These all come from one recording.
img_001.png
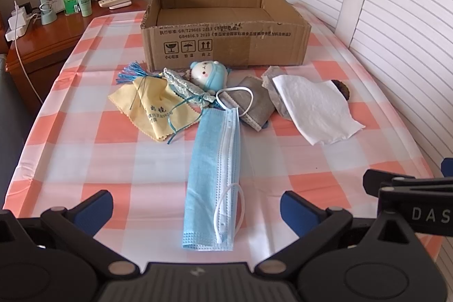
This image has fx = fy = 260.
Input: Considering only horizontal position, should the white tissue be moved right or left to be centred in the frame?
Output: Left
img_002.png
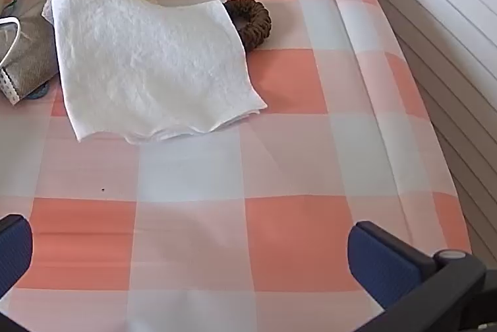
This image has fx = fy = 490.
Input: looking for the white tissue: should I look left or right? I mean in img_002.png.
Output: Left
